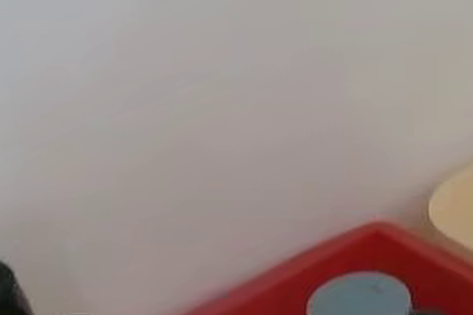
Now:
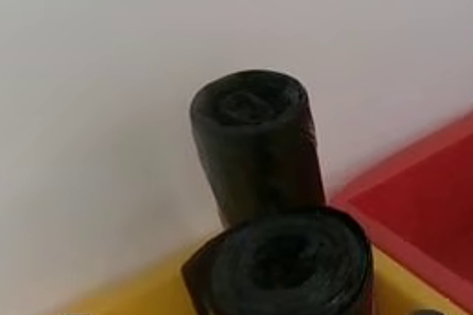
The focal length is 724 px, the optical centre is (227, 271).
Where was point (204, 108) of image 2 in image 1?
out of view
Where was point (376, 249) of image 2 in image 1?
out of view
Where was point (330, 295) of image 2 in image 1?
out of view
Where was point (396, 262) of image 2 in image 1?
out of view
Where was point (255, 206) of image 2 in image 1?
out of view
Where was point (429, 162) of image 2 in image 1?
out of view
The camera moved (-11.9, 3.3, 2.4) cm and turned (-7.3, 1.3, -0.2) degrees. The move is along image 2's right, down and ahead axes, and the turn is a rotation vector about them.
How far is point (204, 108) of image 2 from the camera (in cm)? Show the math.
Same point in image 1: out of view, so can't triangulate
Depth by eye: about 26.4 cm
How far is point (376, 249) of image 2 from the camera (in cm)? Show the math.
Same point in image 1: out of view, so can't triangulate
Depth by eye: about 32.8 cm
